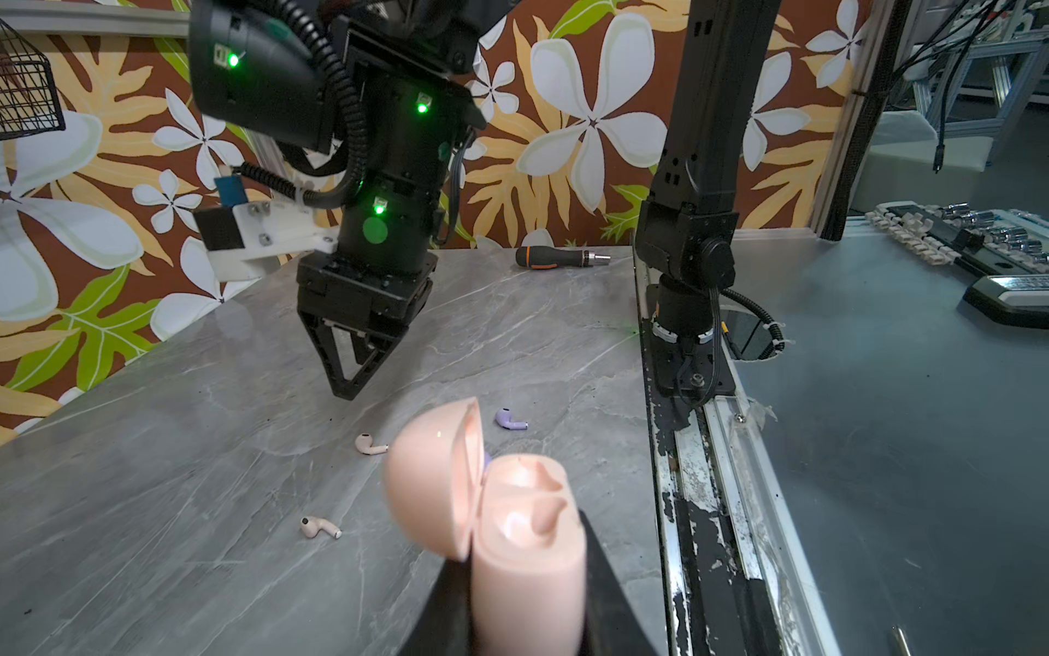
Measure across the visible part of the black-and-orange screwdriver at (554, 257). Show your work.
Physical span ~ 15.5 cm
Edge pixels: (515, 257), (610, 257)
Span in the image = 610 - 515 = 95 px
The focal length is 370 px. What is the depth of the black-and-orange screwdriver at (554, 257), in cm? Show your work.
Depth = focal length * physical span / span in the image = 370 * 15.5 / 95 = 60.4 cm
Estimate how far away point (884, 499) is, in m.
0.27
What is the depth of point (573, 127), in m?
0.62
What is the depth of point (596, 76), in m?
0.57
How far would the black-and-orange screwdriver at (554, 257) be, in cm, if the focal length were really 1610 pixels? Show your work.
Depth = focal length * physical span / span in the image = 1610 * 15.5 / 95 = 262.7 cm
